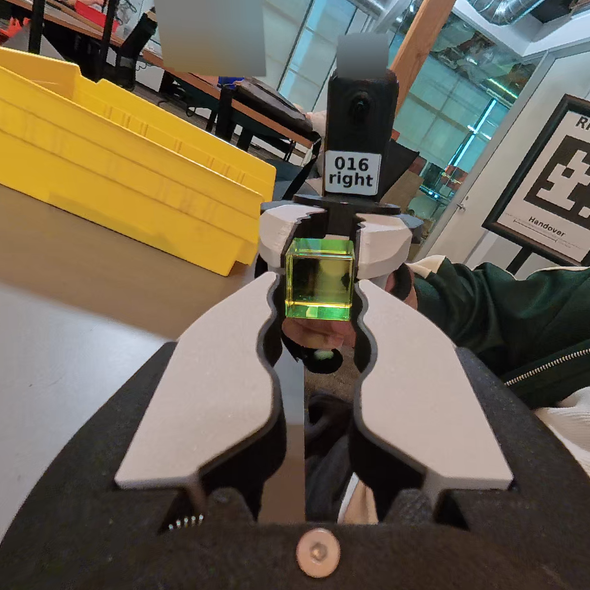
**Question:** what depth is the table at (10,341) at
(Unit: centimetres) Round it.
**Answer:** 22 cm

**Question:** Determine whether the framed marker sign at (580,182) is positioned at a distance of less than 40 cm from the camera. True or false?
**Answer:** False

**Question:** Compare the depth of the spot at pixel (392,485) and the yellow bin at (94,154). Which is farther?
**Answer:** The yellow bin at (94,154)

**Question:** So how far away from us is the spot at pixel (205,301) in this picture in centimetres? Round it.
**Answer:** 35 cm

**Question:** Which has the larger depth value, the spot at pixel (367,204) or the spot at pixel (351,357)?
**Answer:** The spot at pixel (351,357)

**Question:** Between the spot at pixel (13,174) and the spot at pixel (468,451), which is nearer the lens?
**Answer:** The spot at pixel (468,451)

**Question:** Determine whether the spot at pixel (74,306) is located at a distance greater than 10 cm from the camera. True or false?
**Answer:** True

